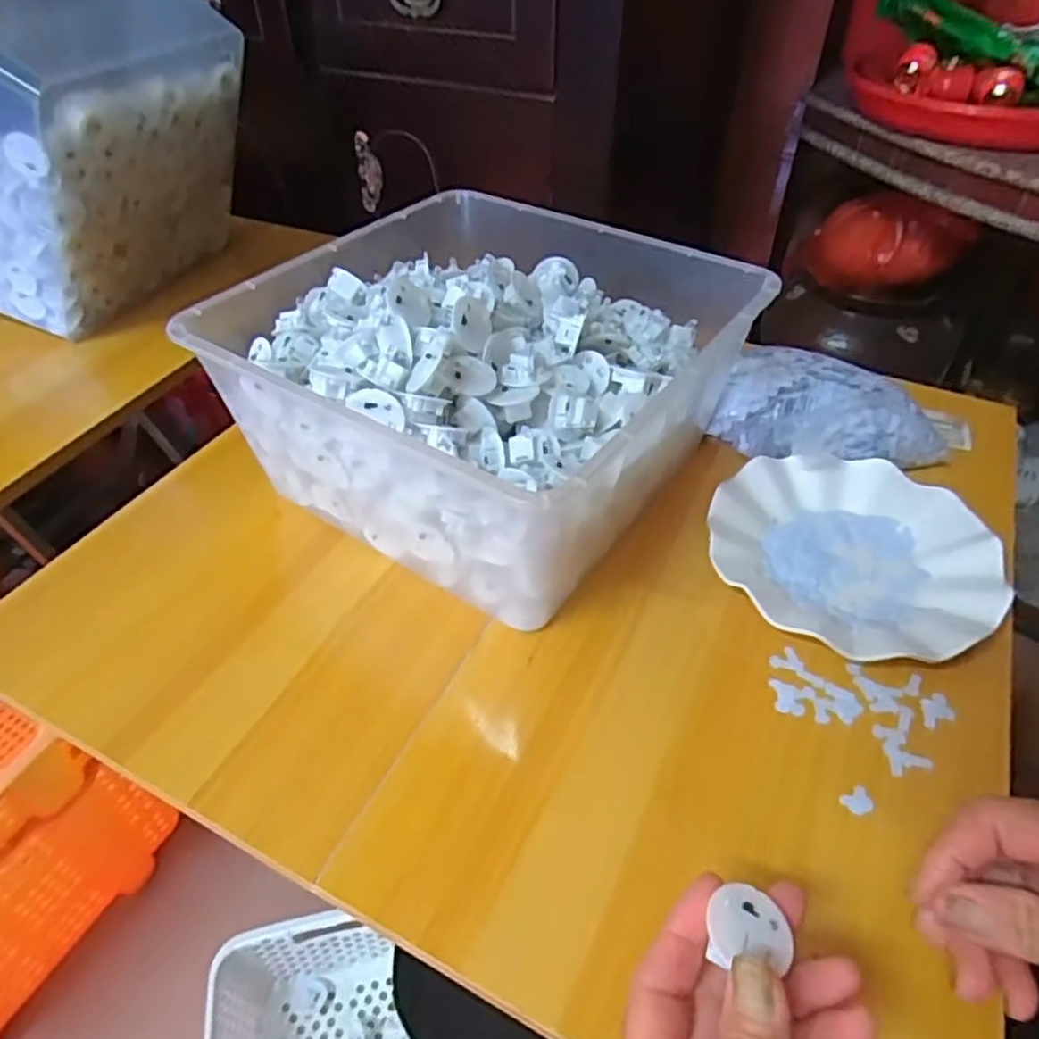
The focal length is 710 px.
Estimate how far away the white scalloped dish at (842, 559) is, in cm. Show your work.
Endpoints: (708, 551), (1006, 567)
Actual size ~ 20.1 cm
Size in pixels = sqrt((1006 - 708)**2 + (567 - 551)**2) = 298 px
Depth = focal length * actual size / size in pixels = 710 * 20.1 / 298 = 47.9 cm
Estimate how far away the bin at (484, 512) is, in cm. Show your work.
Endpoints: (181, 311), (608, 551)
Actual size ~ 35.7 cm
Size in pixels = sqrt((608 - 181)**2 + (551 - 311)**2) = 490 px
Depth = focal length * actual size / size in pixels = 710 * 35.7 / 490 = 51.7 cm
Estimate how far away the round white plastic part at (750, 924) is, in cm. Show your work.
Endpoints: (728, 882), (728, 970)
Actual size ~ 3.3 cm
Size in pixels = 970 - 882 = 88 px
Depth = focal length * actual size / size in pixels = 710 * 3.3 / 88 = 26.6 cm
